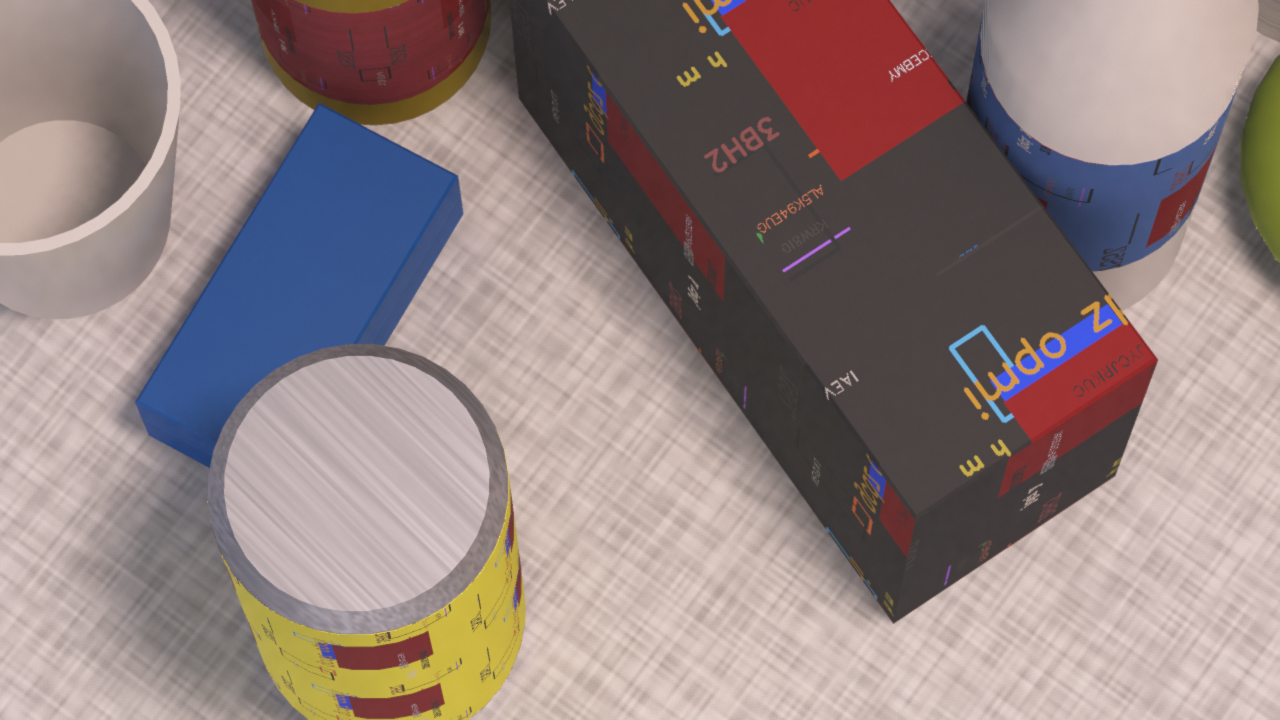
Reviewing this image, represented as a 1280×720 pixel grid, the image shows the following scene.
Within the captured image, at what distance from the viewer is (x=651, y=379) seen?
3.469 feet

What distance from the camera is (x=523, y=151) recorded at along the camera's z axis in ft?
3.529

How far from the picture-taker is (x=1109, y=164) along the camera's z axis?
3.120 feet

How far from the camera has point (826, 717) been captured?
3.384ft

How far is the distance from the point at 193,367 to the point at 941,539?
0.618 ft

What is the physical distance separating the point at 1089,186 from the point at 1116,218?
2.3 cm

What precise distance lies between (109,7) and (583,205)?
0.443ft

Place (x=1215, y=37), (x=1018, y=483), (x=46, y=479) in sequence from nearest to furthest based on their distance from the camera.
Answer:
(x=1215, y=37) → (x=1018, y=483) → (x=46, y=479)

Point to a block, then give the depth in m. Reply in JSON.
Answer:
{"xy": [304, 274], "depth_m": 1.035}

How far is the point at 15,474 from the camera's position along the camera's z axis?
1.051 metres

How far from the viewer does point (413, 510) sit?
92.1cm

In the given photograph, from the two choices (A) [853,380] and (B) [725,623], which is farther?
(B) [725,623]

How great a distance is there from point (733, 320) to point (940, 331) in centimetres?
6.1

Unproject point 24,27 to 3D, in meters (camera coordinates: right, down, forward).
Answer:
(-0.150, -0.081, 1.032)

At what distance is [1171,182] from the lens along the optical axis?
0.974 meters

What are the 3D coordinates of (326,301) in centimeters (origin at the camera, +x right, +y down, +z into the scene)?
(-7.6, -1.4, 103.2)

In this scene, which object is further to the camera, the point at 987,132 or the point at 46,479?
the point at 46,479

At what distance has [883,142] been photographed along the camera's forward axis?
97.1 cm
